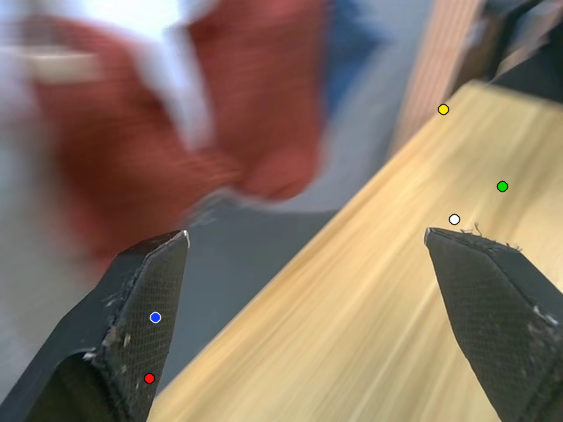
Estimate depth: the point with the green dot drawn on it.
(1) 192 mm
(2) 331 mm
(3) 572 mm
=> (2)
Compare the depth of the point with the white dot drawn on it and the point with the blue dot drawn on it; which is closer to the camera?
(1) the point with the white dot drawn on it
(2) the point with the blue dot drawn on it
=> (2)
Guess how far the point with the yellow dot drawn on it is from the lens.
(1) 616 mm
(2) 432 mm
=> (2)
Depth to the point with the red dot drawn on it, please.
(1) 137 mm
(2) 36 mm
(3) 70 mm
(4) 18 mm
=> (3)
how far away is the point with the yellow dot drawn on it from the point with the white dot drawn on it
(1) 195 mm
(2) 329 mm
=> (1)
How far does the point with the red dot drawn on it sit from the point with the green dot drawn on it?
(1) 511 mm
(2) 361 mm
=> (2)
